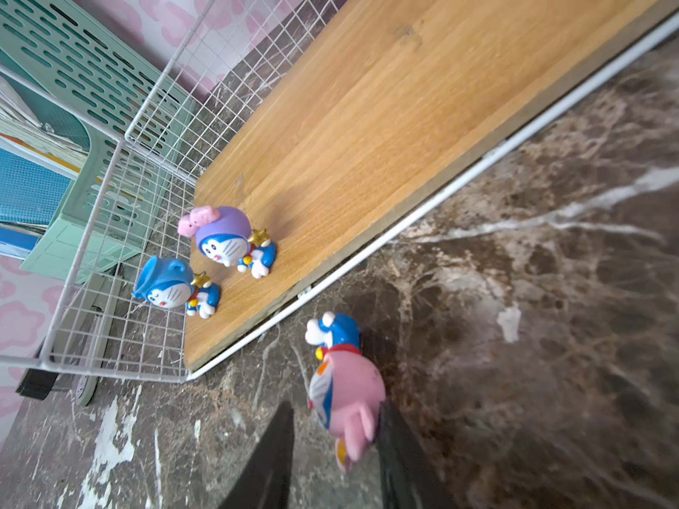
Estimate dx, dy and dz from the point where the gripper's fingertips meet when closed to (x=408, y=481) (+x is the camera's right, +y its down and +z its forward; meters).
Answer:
(0.017, -0.004, -0.032)

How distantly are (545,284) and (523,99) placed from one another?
65 mm

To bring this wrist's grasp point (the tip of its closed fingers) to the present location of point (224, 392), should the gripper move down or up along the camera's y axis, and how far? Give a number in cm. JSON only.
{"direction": "down", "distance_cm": 3.0}

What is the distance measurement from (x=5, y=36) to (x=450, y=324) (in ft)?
1.656

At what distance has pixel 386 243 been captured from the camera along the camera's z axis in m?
0.140

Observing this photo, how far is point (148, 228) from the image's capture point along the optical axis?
14.85 inches

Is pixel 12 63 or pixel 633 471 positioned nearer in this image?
pixel 633 471

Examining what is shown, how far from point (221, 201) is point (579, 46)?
0.236 m

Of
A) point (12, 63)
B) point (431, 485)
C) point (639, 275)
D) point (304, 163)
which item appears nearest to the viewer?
point (431, 485)

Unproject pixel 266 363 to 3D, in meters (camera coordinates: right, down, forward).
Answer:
(-0.043, 0.059, 0.164)

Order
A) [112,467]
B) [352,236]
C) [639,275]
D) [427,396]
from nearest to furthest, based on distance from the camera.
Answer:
1. [639,275]
2. [427,396]
3. [352,236]
4. [112,467]

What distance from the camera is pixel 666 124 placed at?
9.2 centimetres

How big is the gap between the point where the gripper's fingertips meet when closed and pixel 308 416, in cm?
4.6

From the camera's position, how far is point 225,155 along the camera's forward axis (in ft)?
0.894

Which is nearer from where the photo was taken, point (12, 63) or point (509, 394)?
point (509, 394)

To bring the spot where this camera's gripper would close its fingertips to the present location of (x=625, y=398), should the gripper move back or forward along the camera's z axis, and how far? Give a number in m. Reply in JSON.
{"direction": "back", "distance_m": 0.018}

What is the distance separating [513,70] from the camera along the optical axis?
11.6 centimetres

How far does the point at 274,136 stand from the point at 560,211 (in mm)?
192

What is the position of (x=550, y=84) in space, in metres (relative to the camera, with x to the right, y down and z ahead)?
(0.076, -0.058, 0.105)

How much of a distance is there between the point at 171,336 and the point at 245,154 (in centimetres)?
16.1

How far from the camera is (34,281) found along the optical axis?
59.0 centimetres

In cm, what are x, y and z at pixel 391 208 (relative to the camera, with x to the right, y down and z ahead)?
(2.4, -1.9, 13.0)

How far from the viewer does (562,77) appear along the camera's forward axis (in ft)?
0.341

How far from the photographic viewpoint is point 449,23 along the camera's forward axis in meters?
0.147

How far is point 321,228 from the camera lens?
0.154 meters

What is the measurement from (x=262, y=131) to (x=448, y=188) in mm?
176
